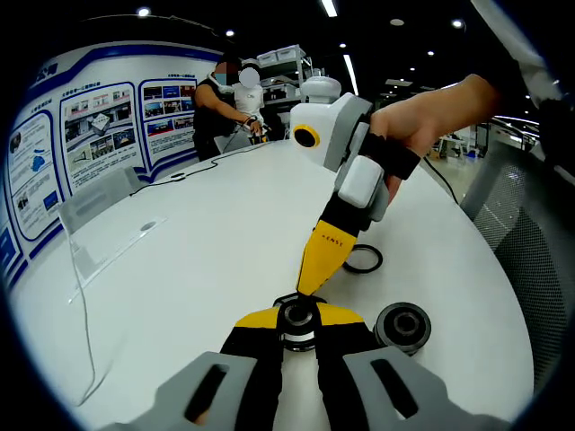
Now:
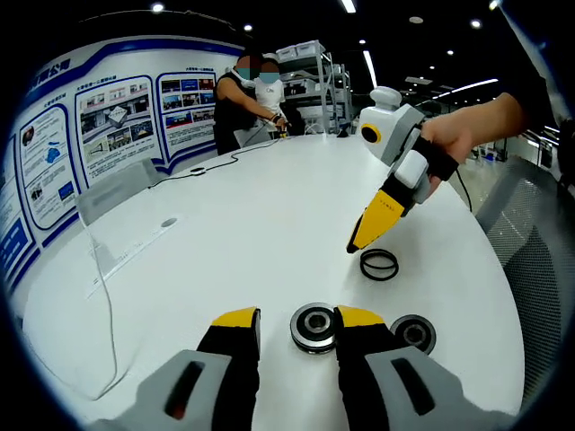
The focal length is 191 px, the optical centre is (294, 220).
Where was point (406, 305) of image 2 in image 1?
[394, 295]
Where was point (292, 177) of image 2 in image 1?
[271, 178]
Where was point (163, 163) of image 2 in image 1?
[146, 172]
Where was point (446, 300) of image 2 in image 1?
[435, 288]
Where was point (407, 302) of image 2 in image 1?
[395, 291]
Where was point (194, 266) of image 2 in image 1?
[172, 267]
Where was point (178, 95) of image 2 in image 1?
[160, 102]
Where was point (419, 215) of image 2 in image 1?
[397, 207]
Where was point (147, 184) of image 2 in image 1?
[129, 191]
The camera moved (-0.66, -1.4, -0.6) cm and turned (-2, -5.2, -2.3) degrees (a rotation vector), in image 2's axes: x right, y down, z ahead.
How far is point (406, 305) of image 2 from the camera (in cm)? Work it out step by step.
In image 1: (394, 295)
Lens distortion: too large to triangulate
Depth by eye: about 14.3 cm
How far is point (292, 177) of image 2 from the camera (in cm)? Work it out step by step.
In image 1: (271, 178)
Lens distortion: small
Without the rotation = (271, 178) rotated by (2, 5.2, 2.3) degrees = (290, 171)
Shift in y = 171 - 177 = -6 px, too small to triangulate
Depth by eye: about 50.0 cm
